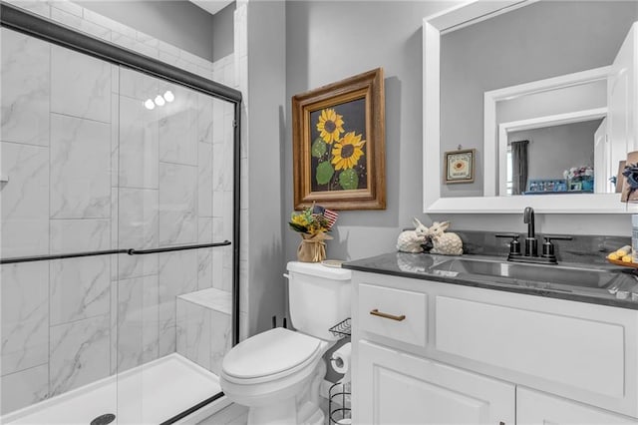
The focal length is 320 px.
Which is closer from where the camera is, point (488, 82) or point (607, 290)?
point (607, 290)

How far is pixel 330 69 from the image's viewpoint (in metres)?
1.86

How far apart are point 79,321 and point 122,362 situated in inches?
12.3

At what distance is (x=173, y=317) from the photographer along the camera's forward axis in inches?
78.1

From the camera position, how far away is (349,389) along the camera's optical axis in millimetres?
1672

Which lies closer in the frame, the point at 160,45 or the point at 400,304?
the point at 400,304

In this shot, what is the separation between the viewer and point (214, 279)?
6.64ft

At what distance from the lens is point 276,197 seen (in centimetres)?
204

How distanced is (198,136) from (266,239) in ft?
2.54

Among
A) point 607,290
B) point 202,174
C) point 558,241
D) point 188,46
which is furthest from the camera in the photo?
point 188,46

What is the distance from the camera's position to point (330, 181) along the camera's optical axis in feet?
6.05

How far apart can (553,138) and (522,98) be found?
206 millimetres

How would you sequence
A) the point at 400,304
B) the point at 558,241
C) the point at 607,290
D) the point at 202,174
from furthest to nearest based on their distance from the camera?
the point at 202,174, the point at 558,241, the point at 400,304, the point at 607,290

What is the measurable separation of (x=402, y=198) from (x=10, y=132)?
1917 mm

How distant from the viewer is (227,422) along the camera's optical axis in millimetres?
1697

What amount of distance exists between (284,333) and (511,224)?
117cm

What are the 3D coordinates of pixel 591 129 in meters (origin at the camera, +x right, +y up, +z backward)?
(0.99, 0.30, -1.15)

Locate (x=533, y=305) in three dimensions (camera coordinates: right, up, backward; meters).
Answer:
(0.53, -0.23, -0.78)

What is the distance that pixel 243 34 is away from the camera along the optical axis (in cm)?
187

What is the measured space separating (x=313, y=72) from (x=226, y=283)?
55.1 inches

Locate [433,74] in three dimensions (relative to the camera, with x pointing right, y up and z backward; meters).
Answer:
(0.52, 0.63, -1.46)

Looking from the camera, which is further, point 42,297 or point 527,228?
point 42,297

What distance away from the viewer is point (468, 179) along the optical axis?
140cm
